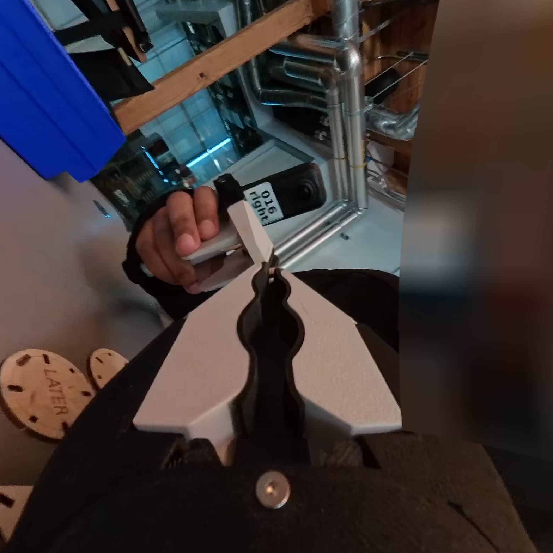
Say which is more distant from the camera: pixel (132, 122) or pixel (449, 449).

pixel (132, 122)

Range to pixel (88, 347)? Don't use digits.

one hundred ninety-four millimetres

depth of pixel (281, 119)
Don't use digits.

four thousand one hundred ninety-four millimetres

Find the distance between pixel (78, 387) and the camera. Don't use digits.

one hundred fifty-seven millimetres

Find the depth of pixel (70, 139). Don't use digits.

three hundred eighteen millimetres

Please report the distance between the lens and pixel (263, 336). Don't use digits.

three hundred fifty-eight millimetres

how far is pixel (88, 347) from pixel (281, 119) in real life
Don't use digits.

four thousand five hundred eighty-six millimetres

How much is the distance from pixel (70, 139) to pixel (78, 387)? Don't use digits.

two hundred eighty-five millimetres

